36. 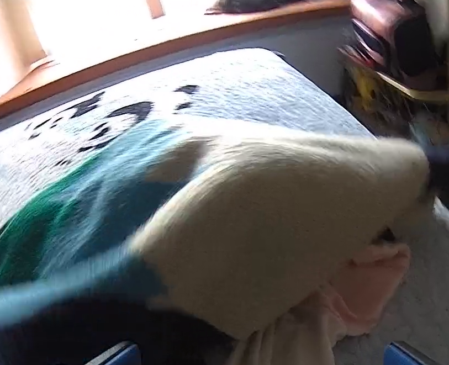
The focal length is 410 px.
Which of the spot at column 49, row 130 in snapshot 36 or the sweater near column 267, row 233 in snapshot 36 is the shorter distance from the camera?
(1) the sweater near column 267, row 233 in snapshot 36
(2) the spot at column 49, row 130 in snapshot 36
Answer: 1
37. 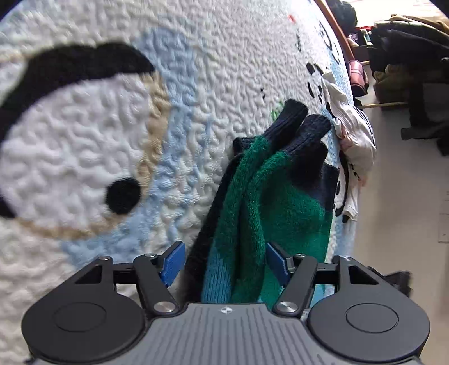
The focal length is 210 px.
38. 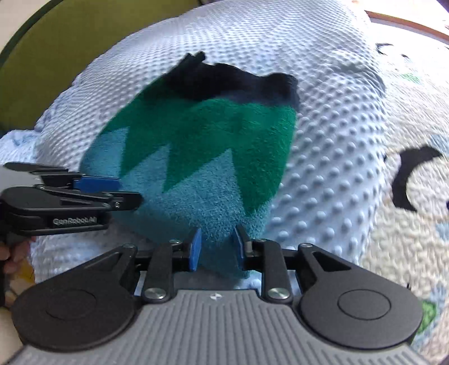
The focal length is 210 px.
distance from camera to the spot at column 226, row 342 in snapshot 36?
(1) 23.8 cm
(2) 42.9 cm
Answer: 1
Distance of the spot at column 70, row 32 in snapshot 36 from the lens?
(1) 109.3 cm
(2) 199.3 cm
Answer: 2
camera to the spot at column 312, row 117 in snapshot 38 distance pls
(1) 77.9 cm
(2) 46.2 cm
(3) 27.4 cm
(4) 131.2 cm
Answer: 3
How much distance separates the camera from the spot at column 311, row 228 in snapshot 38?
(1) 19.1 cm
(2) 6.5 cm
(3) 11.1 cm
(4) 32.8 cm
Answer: 1
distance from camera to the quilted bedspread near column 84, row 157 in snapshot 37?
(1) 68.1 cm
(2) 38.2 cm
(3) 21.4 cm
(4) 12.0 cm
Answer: 4
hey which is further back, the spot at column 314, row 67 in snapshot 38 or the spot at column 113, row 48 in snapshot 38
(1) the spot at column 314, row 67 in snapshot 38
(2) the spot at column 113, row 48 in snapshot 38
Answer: 2
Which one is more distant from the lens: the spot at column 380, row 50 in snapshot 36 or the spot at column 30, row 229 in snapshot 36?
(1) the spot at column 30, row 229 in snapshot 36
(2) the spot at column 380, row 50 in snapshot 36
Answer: 2
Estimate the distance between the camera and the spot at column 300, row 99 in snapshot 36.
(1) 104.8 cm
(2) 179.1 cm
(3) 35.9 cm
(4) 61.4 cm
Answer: 4
